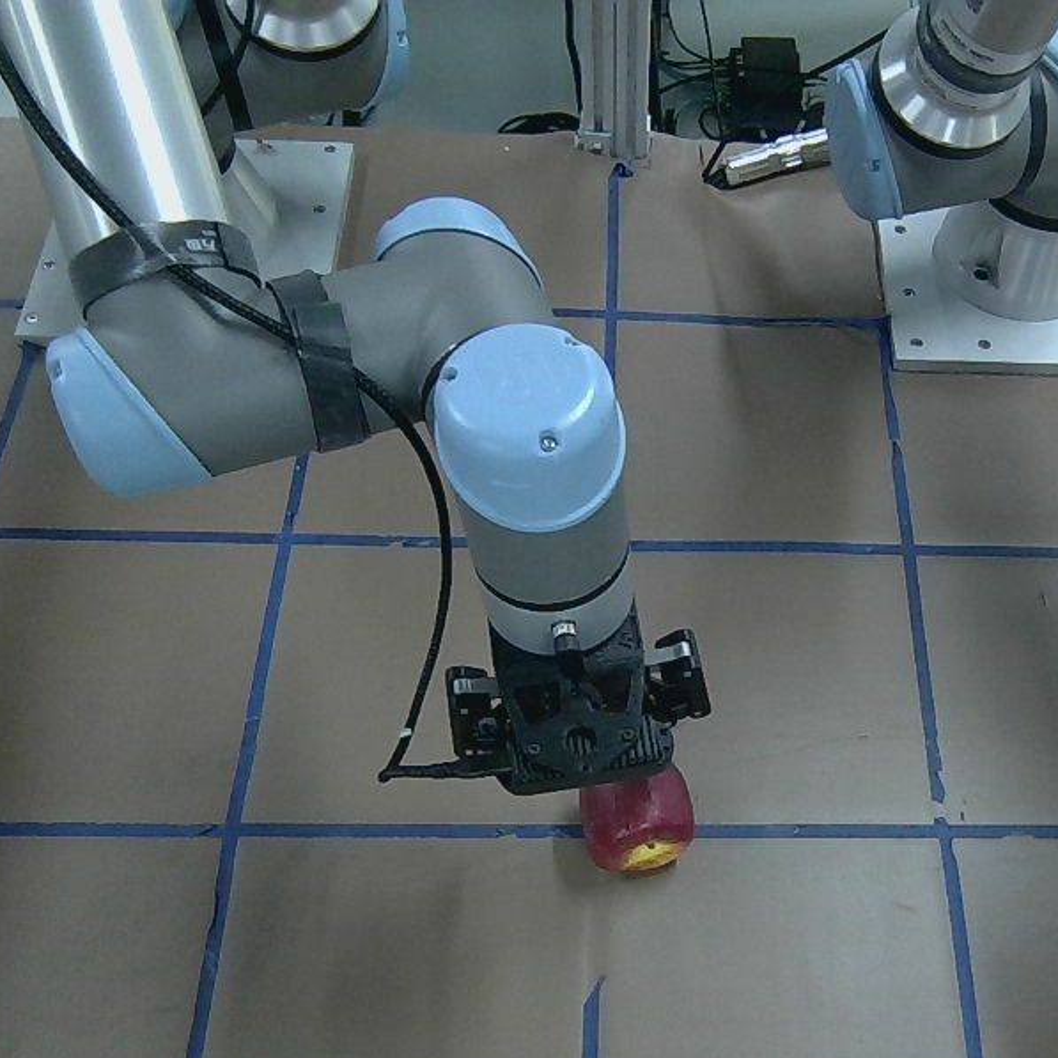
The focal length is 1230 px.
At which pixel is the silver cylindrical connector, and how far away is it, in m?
(805, 151), 1.167 m
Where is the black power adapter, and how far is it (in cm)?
(764, 75), 223.5 cm
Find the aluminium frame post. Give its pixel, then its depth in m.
(615, 34), 1.085 m
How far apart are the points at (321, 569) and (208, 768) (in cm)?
17.6
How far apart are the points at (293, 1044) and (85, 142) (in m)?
0.526
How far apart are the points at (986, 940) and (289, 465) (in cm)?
64.7
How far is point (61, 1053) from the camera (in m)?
0.766
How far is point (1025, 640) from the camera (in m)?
0.946
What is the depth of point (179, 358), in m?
0.531
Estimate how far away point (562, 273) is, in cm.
110.6
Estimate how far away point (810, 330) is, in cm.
109.0
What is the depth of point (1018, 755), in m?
0.898
